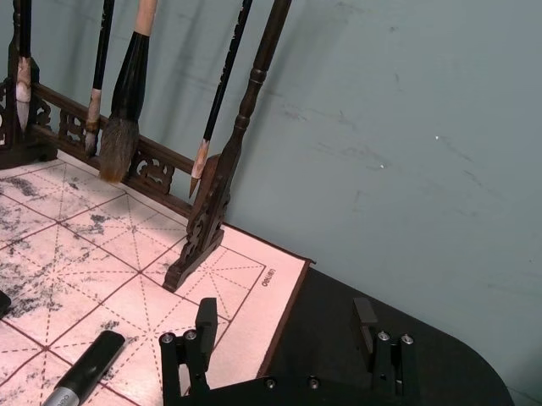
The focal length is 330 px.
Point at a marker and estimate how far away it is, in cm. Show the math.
Location: (85, 372)
Opposite edges: (74, 364), (98, 382)
Apparent size = √((98 − 74)² + (382 − 364)²) = 30 px
True size ≈ 1.9 cm
Distance = focal length × true size ÷ apparent size = 330 × 1.9 ÷ 30 = 20.9 cm
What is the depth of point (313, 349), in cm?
30.2
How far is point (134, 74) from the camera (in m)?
0.282
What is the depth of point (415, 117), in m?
0.348
